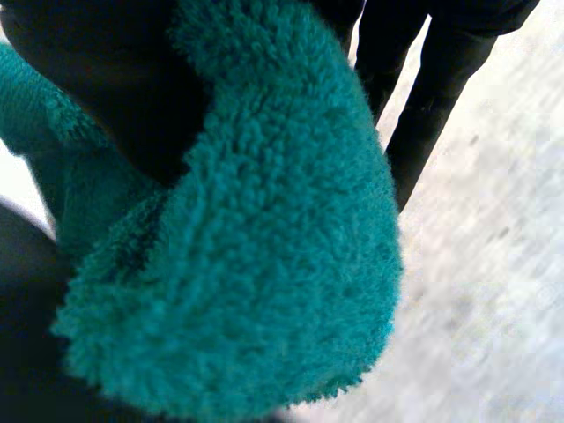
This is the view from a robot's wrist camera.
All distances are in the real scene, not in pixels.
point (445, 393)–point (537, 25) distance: 534 millimeters
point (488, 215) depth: 466 millimeters
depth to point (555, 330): 428 millimeters
